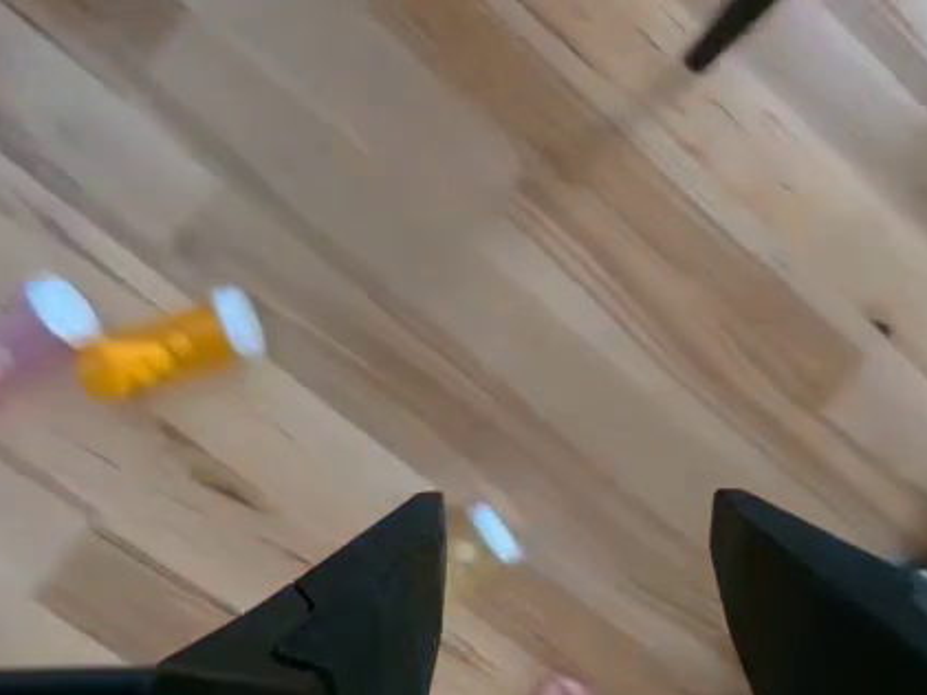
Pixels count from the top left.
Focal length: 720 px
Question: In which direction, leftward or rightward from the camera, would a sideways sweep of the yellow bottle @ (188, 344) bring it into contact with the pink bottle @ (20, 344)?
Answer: leftward

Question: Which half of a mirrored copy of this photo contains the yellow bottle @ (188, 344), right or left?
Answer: right

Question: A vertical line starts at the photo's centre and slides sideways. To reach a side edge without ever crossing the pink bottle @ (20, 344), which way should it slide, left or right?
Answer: right

